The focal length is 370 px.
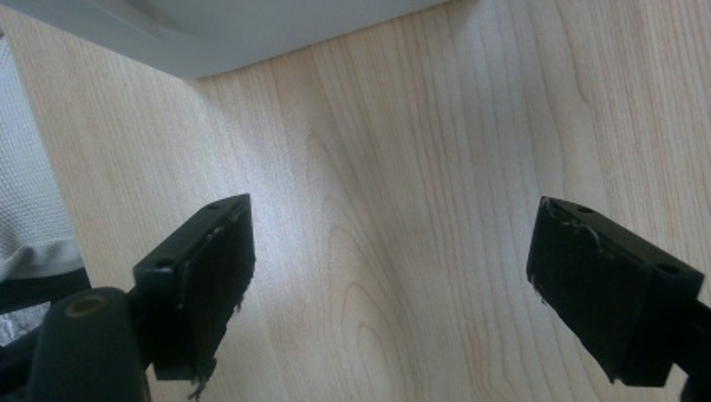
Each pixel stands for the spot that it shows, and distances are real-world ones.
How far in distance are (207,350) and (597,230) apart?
0.085m

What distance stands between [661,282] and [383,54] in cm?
14.0

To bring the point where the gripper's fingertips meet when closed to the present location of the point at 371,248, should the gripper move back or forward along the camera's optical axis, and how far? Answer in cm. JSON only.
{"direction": "forward", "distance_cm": 6.6}

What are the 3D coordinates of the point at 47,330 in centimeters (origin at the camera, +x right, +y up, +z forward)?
(-4.7, -2.0, 5.5)

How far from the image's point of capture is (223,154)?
6.81 inches

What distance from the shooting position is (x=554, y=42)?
0.168m

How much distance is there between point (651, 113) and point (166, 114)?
0.229 m

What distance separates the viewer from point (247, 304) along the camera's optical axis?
18.1 centimetres

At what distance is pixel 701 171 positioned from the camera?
17.4 cm

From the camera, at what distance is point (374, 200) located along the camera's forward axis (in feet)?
0.576

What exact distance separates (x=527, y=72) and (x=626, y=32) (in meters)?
0.049

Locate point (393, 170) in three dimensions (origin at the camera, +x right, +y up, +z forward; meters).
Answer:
(0.018, 0.015, 0.174)

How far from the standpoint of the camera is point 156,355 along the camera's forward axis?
0.221ft

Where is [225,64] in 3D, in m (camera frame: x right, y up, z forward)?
(-0.054, 0.057, 0.152)

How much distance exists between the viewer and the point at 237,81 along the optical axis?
0.556ft

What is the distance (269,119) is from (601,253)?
0.465 ft

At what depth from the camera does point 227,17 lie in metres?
0.111

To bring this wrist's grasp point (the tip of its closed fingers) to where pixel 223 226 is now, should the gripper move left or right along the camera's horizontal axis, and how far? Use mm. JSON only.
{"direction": "left", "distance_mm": 39}

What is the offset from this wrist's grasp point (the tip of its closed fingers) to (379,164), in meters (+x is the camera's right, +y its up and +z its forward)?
(0.003, 0.023, 0.062)

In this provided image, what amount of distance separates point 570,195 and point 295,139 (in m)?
0.135

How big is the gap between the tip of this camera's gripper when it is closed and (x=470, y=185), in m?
0.079

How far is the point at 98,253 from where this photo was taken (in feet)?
0.582
